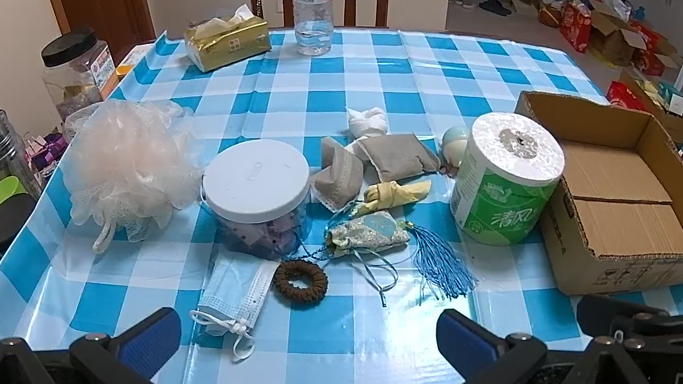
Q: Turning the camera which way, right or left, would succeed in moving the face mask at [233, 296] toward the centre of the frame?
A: left
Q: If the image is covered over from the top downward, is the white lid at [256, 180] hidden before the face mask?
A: yes
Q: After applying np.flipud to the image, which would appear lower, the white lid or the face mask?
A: the white lid
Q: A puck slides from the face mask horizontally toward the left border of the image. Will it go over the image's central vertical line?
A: no
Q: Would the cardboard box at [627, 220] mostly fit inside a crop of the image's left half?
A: no
